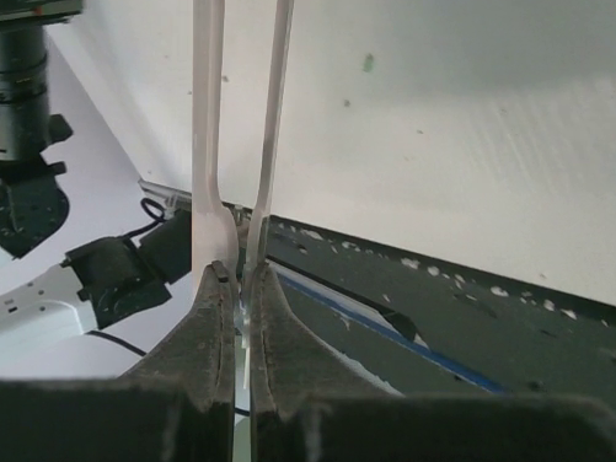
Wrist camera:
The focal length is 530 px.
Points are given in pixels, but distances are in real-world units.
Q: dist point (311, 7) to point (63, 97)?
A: The distance from point (311, 7) to point (63, 97) is 71.9 cm.
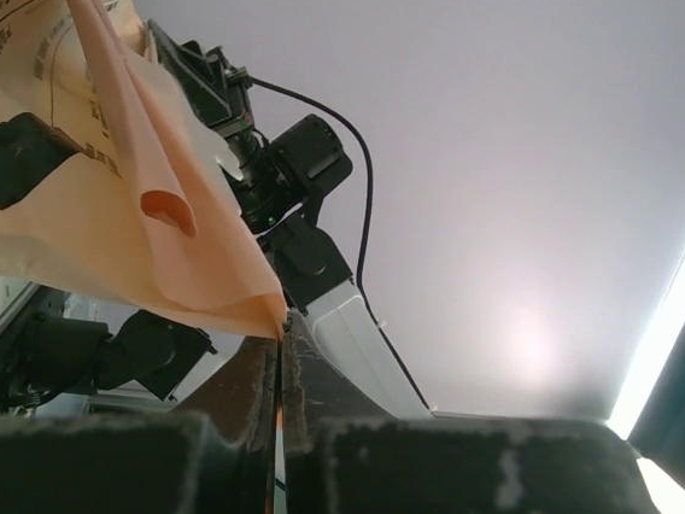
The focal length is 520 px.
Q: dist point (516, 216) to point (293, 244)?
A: The distance from point (516, 216) to point (293, 244) is 49.5 cm.
